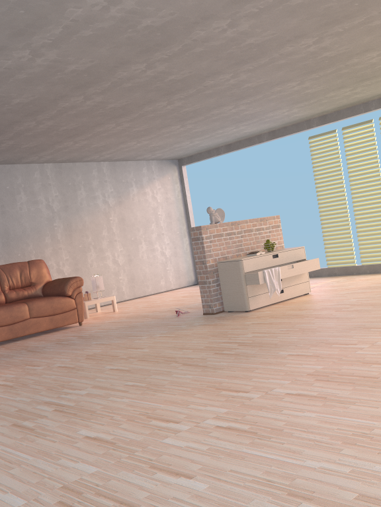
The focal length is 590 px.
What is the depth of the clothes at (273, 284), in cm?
667.6
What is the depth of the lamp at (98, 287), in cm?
893.5
